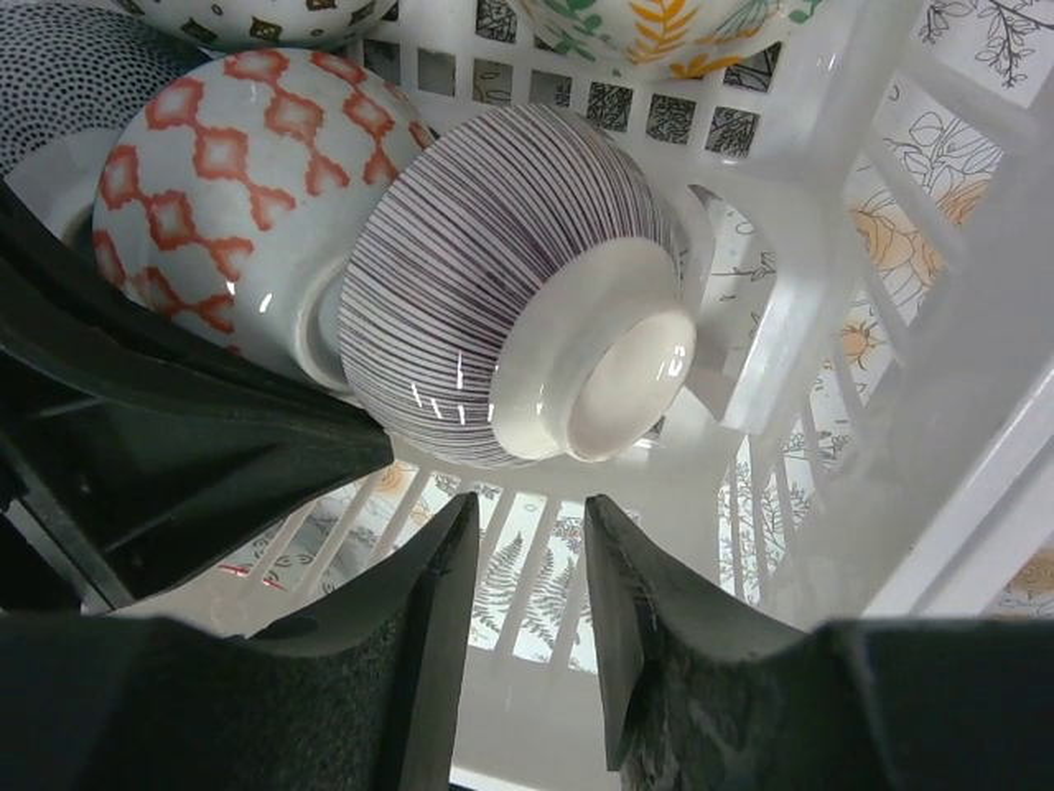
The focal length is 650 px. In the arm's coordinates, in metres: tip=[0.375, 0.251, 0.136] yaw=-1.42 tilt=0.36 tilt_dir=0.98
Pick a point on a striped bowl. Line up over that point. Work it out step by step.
Striped bowl: at (494, 280)
Spot straight below the gripper: (553, 426)
Gap right in the picture ≈ -0.017 m
Gap up in the picture ≈ 0.034 m
Picture right, in the arm's axes = (cos(yaw), sin(yaw)) = (cos(-1.42), sin(-1.42)) = (0.150, -0.989)
Picture up, in the arm's axes = (-sin(yaw), cos(yaw)) = (0.989, 0.150)
Move = gap right · picture right + gap up · picture up = -0.017 · (0.150, -0.989) + 0.034 · (0.989, 0.150) = (0.031, 0.022) m
Goal = tip + move = (0.375, 0.251) + (0.031, 0.022) = (0.406, 0.273) m
Distance to move = √(0.031² + 0.022²) = 0.038 m
Lined up before moving (within 0.02 m)? 0.038 ≥ 0.02, so no
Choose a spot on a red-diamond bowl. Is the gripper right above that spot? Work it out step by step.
Red-diamond bowl: at (214, 182)
Spot straight below the gripper: (553, 426)
Gap right in the picture ≈ -0.093 m
Gap up in the picture ≈ 0.053 m
Picture right, in the arm's axes = (cos(yaw), sin(yaw)) = (cos(-1.42), sin(-1.42)) = (0.150, -0.989)
Picture up, in the arm's axes = (-sin(yaw), cos(yaw)) = (0.989, 0.150)
Move = gap right · picture right + gap up · picture up = -0.093 · (0.150, -0.989) + 0.053 · (0.989, 0.150) = (0.038, 0.100) m
Goal = tip + move = (0.375, 0.251) + (0.038, 0.100) = (0.413, 0.351) m
Distance to move = √(0.038² + 0.100²) = 0.107 m
Lined up (within 0.02 m)? 0.107 ≥ 0.02, so no
